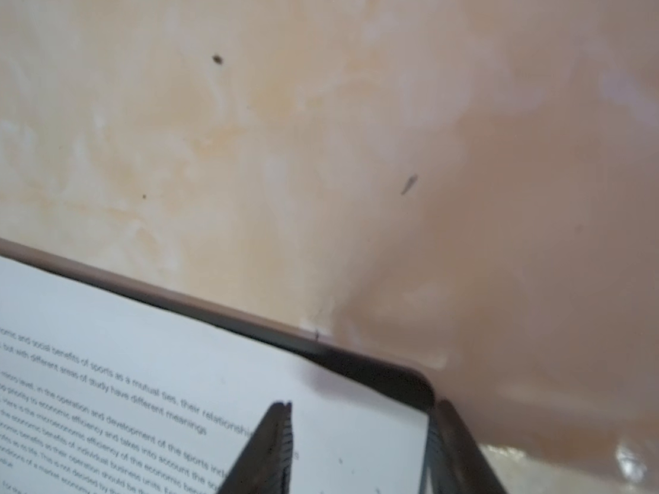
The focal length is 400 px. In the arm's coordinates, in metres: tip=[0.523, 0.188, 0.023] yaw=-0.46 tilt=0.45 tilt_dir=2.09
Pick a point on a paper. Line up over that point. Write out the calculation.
Paper: pixel (102, 402)
Where the gripper would land: (364, 400)
Error right in the image ≈ -0.099 m
Error up in the image ≈ -0.028 m
Image right, in the arm's axes = (cos(yaw), sin(yaw)) = (cos(-0.46), sin(-0.46)) = (0.896, -0.444)
Image up, in the arm's axes = (-sin(yaw), cos(yaw)) = (0.444, 0.896)
Move = error right × image right + error up × image up = -0.099 × (0.896, -0.444) + (-0.028) × (0.444, 0.896) = (-0.101, 0.019) m
Goal = tip + move = (0.523, 0.188) + (-0.101, 0.019) = (0.422, 0.207) m
Length of the move = √((-0.101)² + 0.019²) = 0.103 m
Already lined up (within 0.02 m)? 0.103 ≥ 0.02, so no
